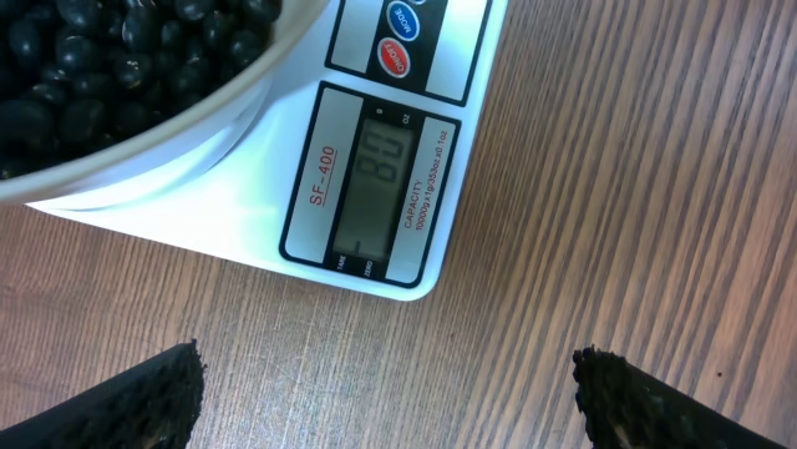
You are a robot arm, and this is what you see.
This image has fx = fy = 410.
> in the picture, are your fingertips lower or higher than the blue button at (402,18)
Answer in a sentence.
The fingertips are lower in the picture.
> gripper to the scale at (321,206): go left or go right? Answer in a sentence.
That's left.
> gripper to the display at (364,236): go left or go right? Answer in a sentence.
That's left.
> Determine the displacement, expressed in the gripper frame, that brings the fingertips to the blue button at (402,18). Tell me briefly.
2mm right, 76mm up and 100mm forward, relative to the hand.
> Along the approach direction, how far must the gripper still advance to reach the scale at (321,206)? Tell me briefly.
Approximately 69mm.
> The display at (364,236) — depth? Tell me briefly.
Close to 155mm.
